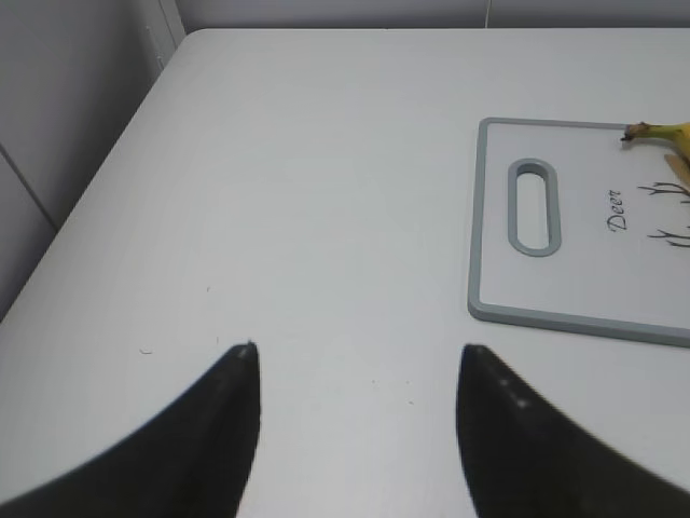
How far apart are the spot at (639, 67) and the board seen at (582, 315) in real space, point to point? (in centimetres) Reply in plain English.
A straight line from the spot at (639, 67) to the board seen at (582, 315) would be 33.2 cm long.
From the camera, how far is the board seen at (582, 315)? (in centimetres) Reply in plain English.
The board seen at (582, 315) appears at a camera distance of 37.6 cm.
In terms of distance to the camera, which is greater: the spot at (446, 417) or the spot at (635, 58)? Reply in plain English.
Between the spot at (446, 417) and the spot at (635, 58), the one lying at greater depth is the spot at (635, 58).
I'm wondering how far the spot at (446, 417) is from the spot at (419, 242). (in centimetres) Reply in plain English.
In the real scene, the spot at (419, 242) and the spot at (446, 417) are separated by 14.7 cm, point to point.
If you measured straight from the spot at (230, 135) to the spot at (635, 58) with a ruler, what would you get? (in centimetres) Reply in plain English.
The segment joining the spot at (230, 135) and the spot at (635, 58) has a length of 44.1 cm.
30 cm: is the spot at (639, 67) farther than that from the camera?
Yes.
